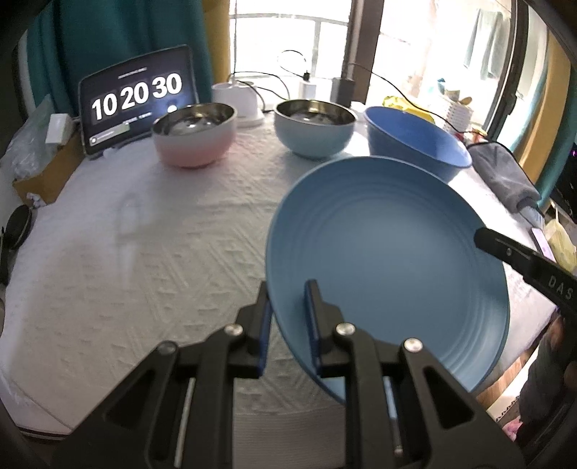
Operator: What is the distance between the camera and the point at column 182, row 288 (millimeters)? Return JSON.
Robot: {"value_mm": 171}
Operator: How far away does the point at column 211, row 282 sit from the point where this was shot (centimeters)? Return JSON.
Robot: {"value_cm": 17.8}
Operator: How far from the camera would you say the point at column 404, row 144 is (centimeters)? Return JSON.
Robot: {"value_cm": 19.6}
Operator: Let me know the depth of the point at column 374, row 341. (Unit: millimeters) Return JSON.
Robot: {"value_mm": 72}
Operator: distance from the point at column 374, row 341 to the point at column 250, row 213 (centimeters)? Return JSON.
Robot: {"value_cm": 18.6}
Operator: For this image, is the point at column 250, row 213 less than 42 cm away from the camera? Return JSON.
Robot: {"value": true}
